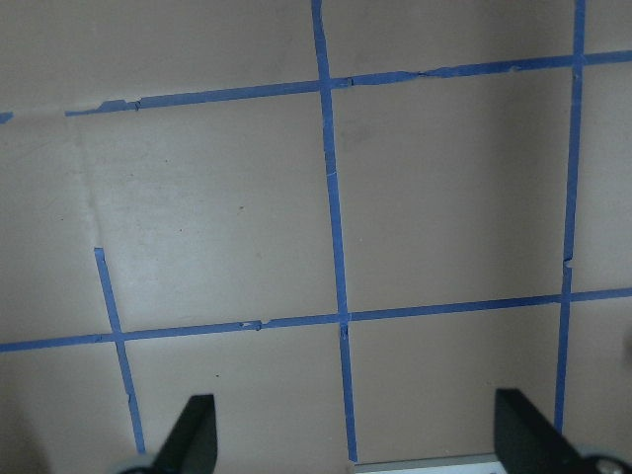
> Depth estimate for the spot at (x=115, y=163), please. (in cm) Tell me briefly.
It's roughly 45.2 centimetres from the lens.
> how about the spot at (x=513, y=375), is it farther than 70 centimetres from the camera
True or false?
false
> What margin of depth does the spot at (x=297, y=394) have over the spot at (x=64, y=118) (cm)? Tell me briefly.
7.8 centimetres.
> Estimate how far from the lens the spot at (x=606, y=76) is. (in cm) Tell me briefly.
Somewhere near 43.2 centimetres.
> The spot at (x=375, y=197) — depth (cm)? Tell me briefly.
The spot at (x=375, y=197) sits about 46.1 centimetres away.
> please estimate depth for the spot at (x=424, y=167)
(in cm) Tell me briefly.
Maybe 45.4 centimetres.
> Next, the distance between the spot at (x=424, y=167) and the spot at (x=513, y=375). (in cm) Tell me briefly.
Somewhere around 25.8 centimetres.
